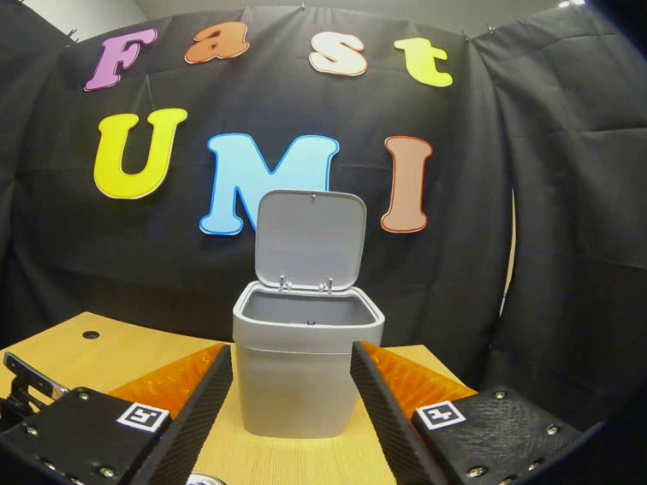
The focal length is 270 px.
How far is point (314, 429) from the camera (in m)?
0.34
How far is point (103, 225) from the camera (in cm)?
66.9
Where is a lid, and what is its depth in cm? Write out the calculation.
Pixel: (309, 238)
Edge pixels: (256, 237), (363, 242)
Size in pixels = √((363 − 256)² + (242 − 237)²) = 107 px
Actual size ≈ 19.1 cm
Distance = focal length × actual size / size in pixels = 270 × 19.1 / 107 = 48.2 cm
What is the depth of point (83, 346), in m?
0.51
